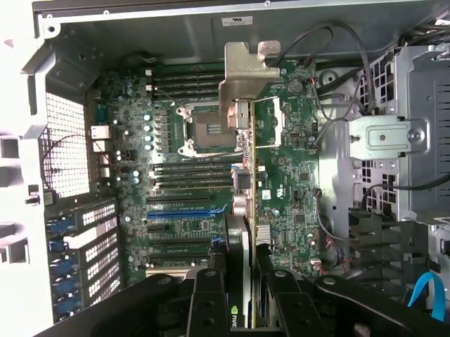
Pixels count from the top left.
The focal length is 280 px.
- If this photo were printed as a transparency, would the silver bracket at (377, 137) appear on the right or left when viewed face-up?
(A) left
(B) right
- B
- Suppose the picture is shown in a mirror. Does the silver bracket at (377, 137) then appear on the right?
(A) no
(B) yes
- A
